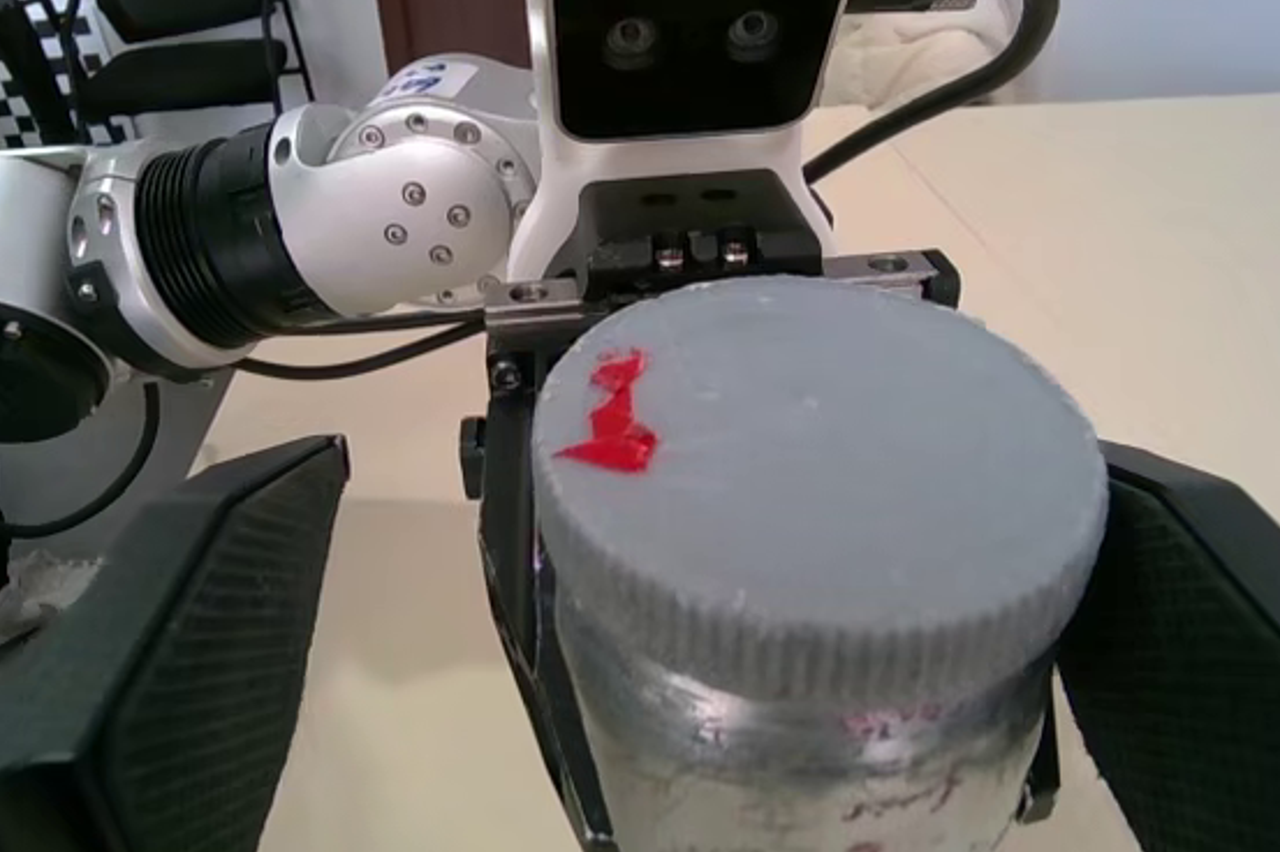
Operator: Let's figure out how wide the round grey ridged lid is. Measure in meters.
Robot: 0.045 m.
